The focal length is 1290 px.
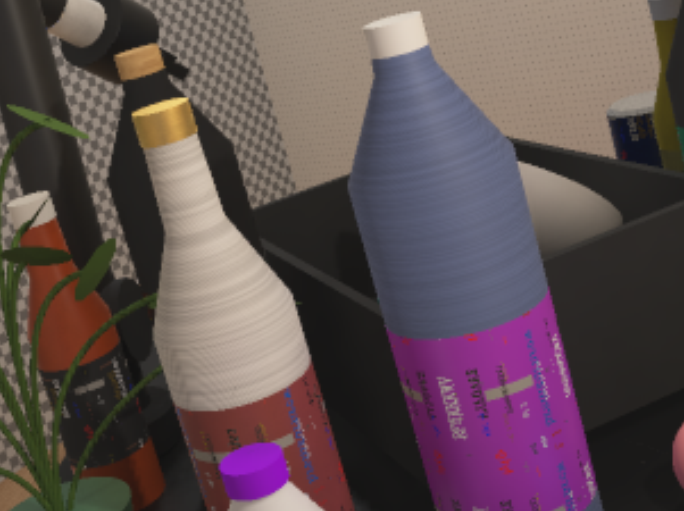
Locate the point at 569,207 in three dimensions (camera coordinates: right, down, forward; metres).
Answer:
(0.156, -0.033, 0.898)

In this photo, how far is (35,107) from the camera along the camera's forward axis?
93.7cm

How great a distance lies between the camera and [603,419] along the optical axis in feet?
2.840

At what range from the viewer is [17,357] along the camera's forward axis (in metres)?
0.725

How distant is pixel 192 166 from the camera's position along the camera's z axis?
64.4cm

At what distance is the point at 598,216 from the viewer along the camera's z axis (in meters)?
0.912

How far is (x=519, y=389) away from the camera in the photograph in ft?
2.175

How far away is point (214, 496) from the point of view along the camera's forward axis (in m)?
0.681

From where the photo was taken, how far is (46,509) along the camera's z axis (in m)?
0.755

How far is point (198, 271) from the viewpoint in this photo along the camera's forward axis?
647mm
